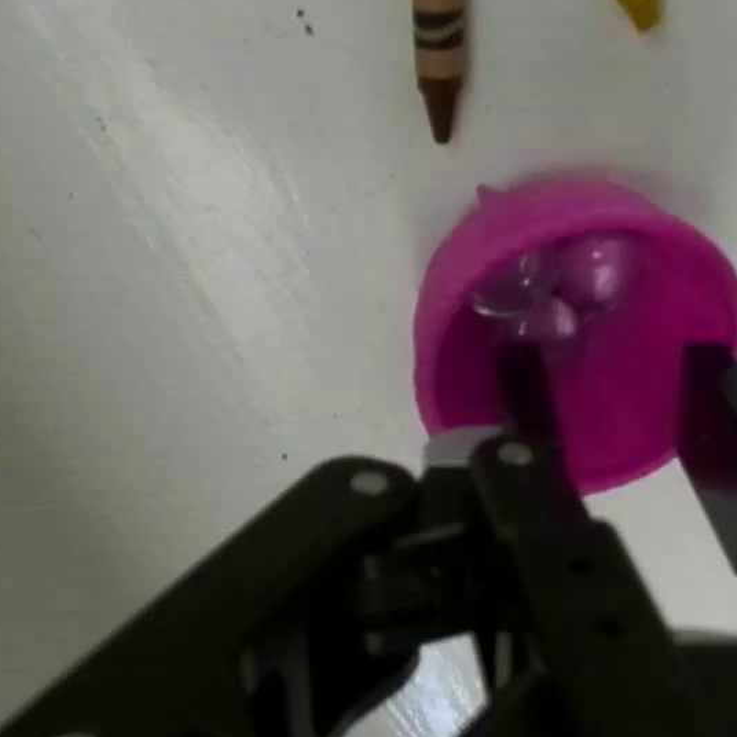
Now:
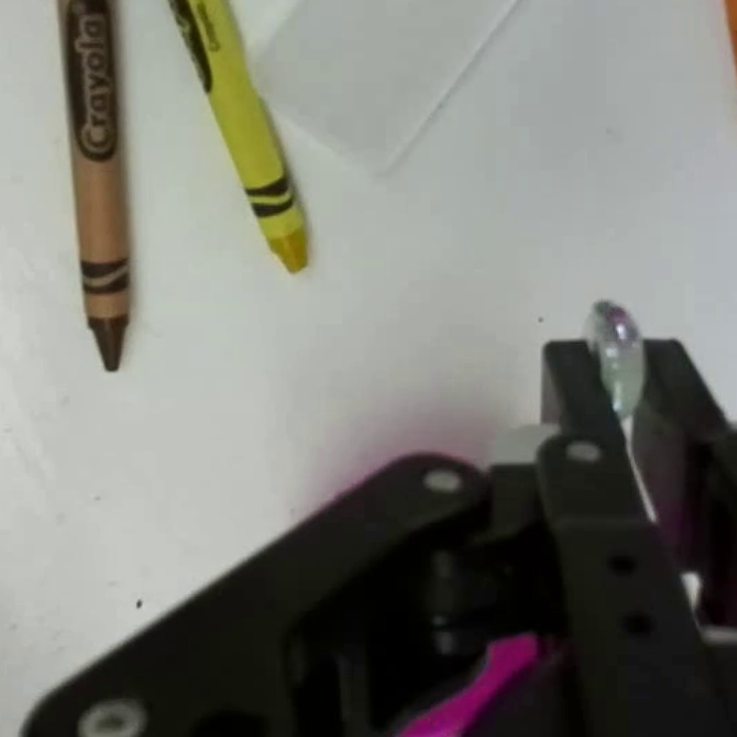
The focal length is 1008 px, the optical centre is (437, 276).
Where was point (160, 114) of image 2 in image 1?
out of view
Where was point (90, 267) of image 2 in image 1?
[423, 18]
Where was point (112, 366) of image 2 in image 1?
[442, 137]
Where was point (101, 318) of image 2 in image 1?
[432, 79]
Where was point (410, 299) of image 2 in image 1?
out of view
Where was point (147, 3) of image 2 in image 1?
out of view
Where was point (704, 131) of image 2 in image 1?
out of view
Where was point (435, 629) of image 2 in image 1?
on the gripper
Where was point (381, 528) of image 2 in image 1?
on the gripper
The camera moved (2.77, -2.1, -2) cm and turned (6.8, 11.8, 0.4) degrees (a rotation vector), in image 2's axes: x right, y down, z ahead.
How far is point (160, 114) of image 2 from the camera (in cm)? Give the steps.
In image 1: out of view, so can't triangulate
Depth: about 18.5 cm
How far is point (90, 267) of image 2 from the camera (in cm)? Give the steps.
In image 1: (423, 18)
Lens distortion: small
Corrected for the turn = (423, 18) rotated by (-6.8, -11.8, -0.4) degrees = (213, 139)
Shift in y = 139 - 267 = -128 px
Pixels from centre = 139 - 276 = -137 px
Depth = (focal length * move down - pixels from centre * move ahead) / shift = (1008 * (-2.1) - (-137) * (-2)) / (-128) = (-2116.8 - 274) / (-128) = -2390.8 / (-128) = 18.7 cm
